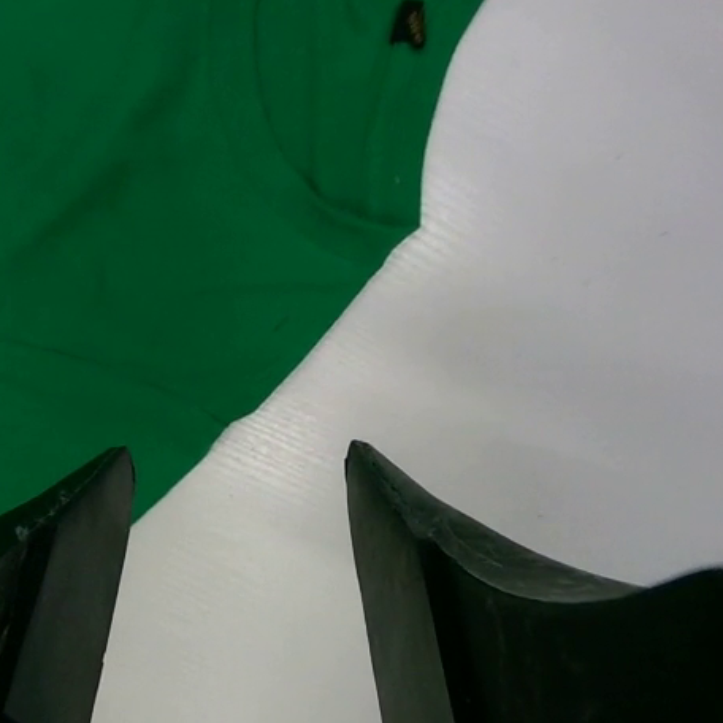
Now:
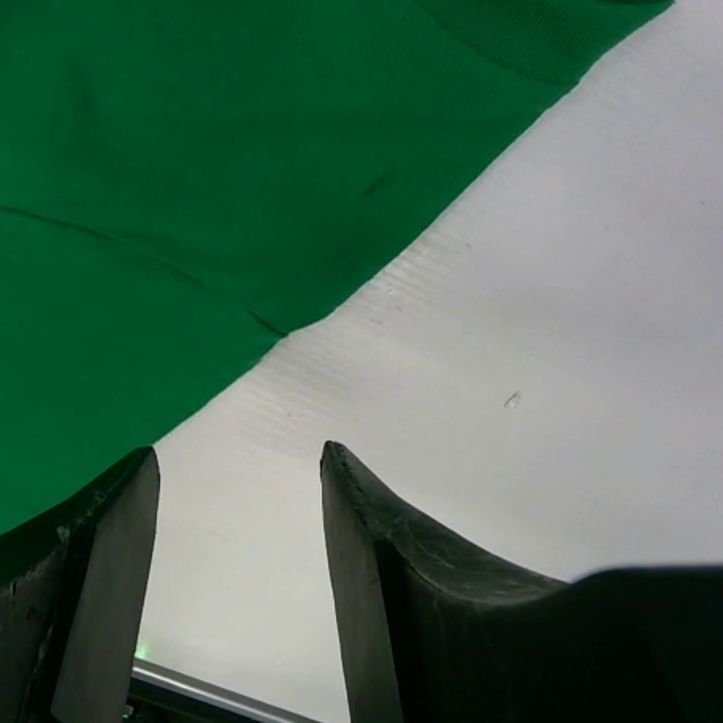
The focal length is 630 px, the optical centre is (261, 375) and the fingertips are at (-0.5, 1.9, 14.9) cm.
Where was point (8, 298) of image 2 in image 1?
[31, 413]
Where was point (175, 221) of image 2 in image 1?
[154, 351]
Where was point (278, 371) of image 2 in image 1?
[219, 464]
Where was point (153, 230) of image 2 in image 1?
[139, 358]
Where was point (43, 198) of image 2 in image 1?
[67, 341]
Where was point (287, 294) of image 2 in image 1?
[228, 395]
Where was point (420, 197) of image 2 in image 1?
[306, 331]
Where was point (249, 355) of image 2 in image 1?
[204, 443]
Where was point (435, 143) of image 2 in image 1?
[310, 299]
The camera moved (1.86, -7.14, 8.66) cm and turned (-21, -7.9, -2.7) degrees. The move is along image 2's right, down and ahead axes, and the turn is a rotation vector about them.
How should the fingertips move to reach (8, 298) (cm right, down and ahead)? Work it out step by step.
Same point in image 1: (31, 413)
Lens distortion: small
Corrected for the turn = (31, 413) rotated by (21, 7.9, 2.7) degrees = (121, 170)
Shift in y = 170 - 298 = -128 px
Pixels from centre = 170 - 375 = -205 px
Depth = (focal length * move down - pixels from centre * move ahead) / shift = (630 * (-7.14) - (-205) * 8.66) / (-128) = (-4498.2 - (-1775.3)) / (-128) = -2722.9 / (-128) = 21.3 cm
Right of the camera = (x - centre x) * depth / focal length = (8 - 261) * 21.3 / 630 = -8.6 cm
Down from the camera = (y - centre y) * depth / focal length = (298 - 375) * 21.3 / 630 = -2.6 cm
From the fingertips = (right, down, depth) - fingertips = (-8.6, -2.6, 21.3) - (-0.5, 1.9, 14.9) = (-8.1, -4.5, 6.4) cm
Between the fingers? no
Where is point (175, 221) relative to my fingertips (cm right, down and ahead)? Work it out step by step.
Same point in image 1: (154, 351)
Lens distortion: small
Corrected for the turn = (154, 351) rotated by (21, 7.9, 2.7) degrees = (245, 104)
Shift in y = 104 - 221 = -117 px
Pixels from centre = 104 - 375 = -271 px
Depth = (focal length * move down - pixels from centre * move ahead) / shift = (630 * (-7.14) - (-271) * 8.66) / (-117) = (-4498.2 - (-2346.86)) / (-117) = -2151.34 / (-117) = 18.4 cm
Right of the camera = (x - centre x) * depth / focal length = (175 - 261) * 18.4 / 630 = -2.5 cm
Down from the camera = (y - centre y) * depth / focal length = (221 - 375) * 18.4 / 630 = -4.5 cm
From the fingertips = (right, down, depth) - fingertips = (-2.5, -4.5, 18.4) - (-0.5, 1.9, 14.9) = (-2.0, -6.4, 3.5) cm
Between the fingers? no
